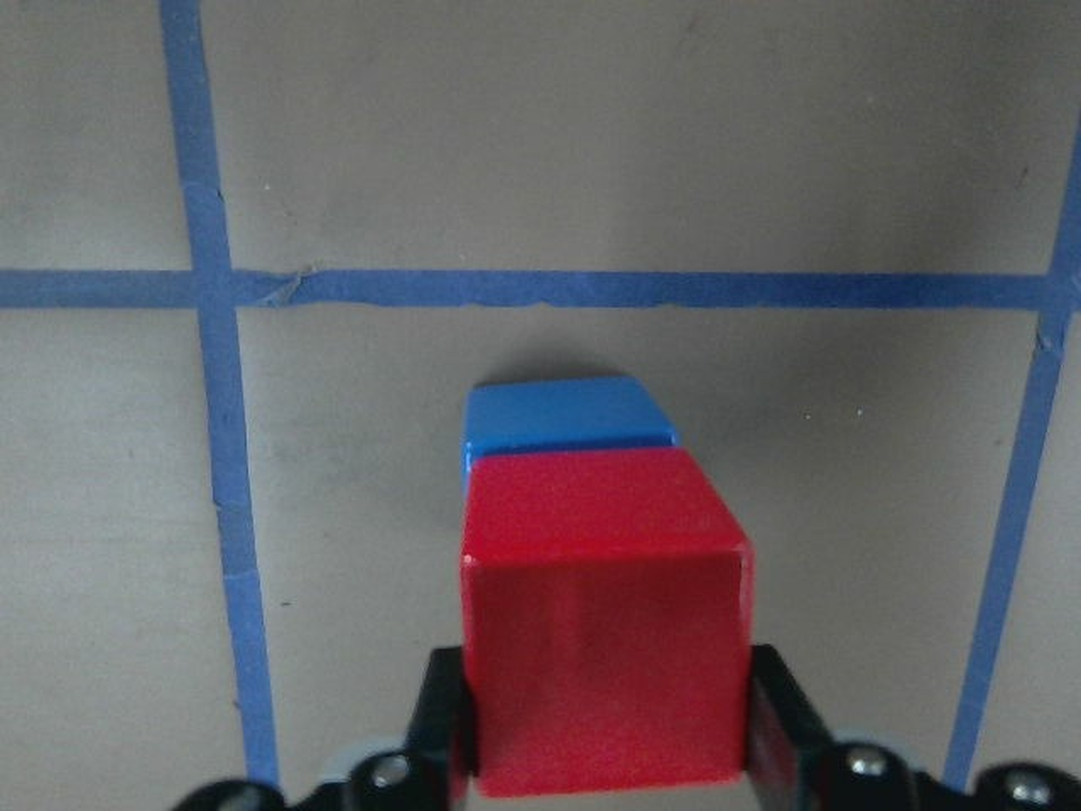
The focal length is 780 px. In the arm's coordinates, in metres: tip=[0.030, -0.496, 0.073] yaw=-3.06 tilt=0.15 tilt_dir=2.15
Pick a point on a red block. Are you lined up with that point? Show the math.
Red block: pixel (600, 642)
Going straight down, the gripper lands at: (603, 693)
Gap right in the picture ≈ -0.003 m
Gap up in the picture ≈ 0.025 m
Picture right, in the arm's axes = (cos(yaw), sin(yaw)) = (cos(-3.06), sin(-3.06)) = (-0.997, -0.082)
Picture up, in the arm's axes = (-sin(yaw), cos(yaw)) = (0.082, -0.997)
Move = gap right * picture right + gap up * picture up = -0.003 * (-0.997, -0.082) + 0.025 * (0.082, -0.997) = (0.005, -0.025) m
Target = tip + move = (0.030, -0.496) + (0.005, -0.025) = (0.035, -0.521) m
Distance to move = sqrt(0.005^2 + (-0.025)^2) = 0.025 m
Lined up (within 0.02 m)? 0.025 >= 0.02, so no
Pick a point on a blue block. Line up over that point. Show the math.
Blue block: pixel (566, 419)
Going straight down, the gripper lands at: (603, 693)
Gap right in the picture ≈ -0.002 m
Gap up in the picture ≈ 0.048 m
Picture right, in the arm's axes = (cos(yaw), sin(yaw)) = (cos(-3.06), sin(-3.06)) = (-0.997, -0.082)
Picture up, in the arm's axes = (-sin(yaw), cos(yaw)) = (0.082, -0.997)
Move = gap right * picture right + gap up * picture up = -0.002 * (-0.997, -0.082) + 0.048 * (0.082, -0.997) = (0.006, -0.048) m
Target = tip + move = (0.030, -0.496) + (0.006, -0.048) = (0.036, -0.544) m
Distance to move = sqrt(0.006^2 + (-0.048)^2) = 0.048 m
Lined up to begin with (within 0.02 m)? 0.048 >= 0.02, so no
